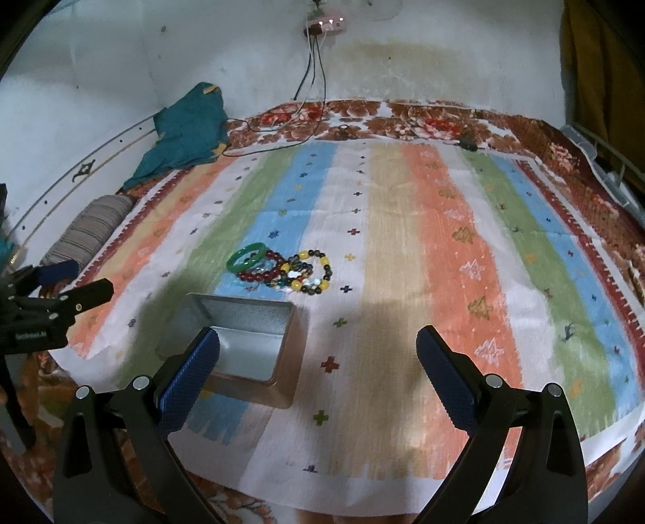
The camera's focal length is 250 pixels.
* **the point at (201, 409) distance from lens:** 216 millimetres
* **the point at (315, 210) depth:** 468 millimetres
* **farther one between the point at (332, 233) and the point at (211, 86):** The point at (211, 86)
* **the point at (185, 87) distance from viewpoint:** 905 millimetres
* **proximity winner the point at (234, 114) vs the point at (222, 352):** The point at (222, 352)
